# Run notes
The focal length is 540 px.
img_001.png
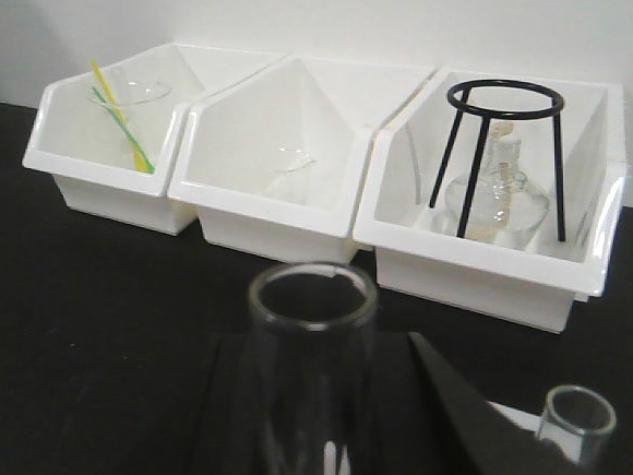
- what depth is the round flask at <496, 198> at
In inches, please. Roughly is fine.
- Around 16 inches.
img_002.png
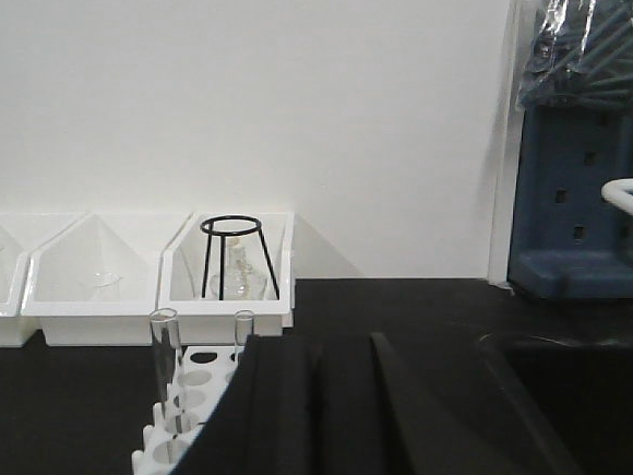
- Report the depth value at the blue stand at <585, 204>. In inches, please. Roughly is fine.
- Around 32 inches.
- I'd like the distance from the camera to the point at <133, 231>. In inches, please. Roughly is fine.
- Around 33 inches.
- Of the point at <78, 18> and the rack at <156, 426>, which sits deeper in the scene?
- The point at <78, 18>.
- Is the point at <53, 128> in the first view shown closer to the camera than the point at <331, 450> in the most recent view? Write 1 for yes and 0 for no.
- 0
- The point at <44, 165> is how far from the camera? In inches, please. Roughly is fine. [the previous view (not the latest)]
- Around 19 inches.
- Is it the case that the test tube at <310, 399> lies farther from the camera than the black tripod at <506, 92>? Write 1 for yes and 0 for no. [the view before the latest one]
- 0
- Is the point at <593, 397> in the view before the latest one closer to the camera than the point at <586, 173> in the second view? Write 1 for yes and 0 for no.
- 1
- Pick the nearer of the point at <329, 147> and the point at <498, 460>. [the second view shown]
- The point at <498, 460>.
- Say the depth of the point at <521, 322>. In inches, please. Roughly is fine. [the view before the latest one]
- Around 15 inches.
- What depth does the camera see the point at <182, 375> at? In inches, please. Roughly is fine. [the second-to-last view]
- Around 14 inches.
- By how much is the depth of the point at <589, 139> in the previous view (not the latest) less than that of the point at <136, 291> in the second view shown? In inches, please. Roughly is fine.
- 15 inches.
